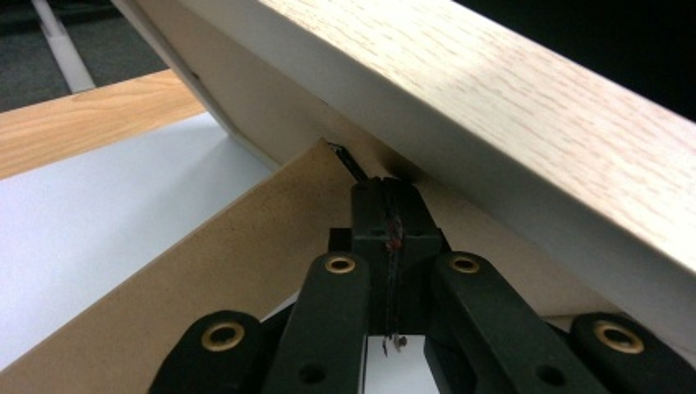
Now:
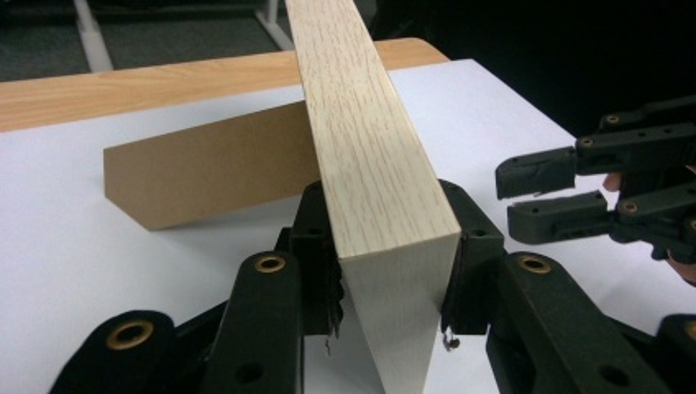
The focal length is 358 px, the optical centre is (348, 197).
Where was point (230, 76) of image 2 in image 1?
hidden
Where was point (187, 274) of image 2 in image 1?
hidden
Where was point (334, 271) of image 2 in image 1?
on the gripper
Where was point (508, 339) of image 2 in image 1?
on the gripper
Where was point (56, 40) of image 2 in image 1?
[22, 49]
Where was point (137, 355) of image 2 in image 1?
on the gripper
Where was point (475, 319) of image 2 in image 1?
on the gripper
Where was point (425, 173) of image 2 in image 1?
moved
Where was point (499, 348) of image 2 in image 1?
on the gripper
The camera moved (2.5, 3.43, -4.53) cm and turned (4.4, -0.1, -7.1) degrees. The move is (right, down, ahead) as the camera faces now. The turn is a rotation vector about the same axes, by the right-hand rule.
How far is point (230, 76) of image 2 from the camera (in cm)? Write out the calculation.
Same point in image 1: hidden, so can't triangulate
Depth ≈ 42.1 cm
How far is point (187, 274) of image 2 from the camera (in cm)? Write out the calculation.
Same point in image 1: hidden, so can't triangulate
Depth ≈ 23.7 cm
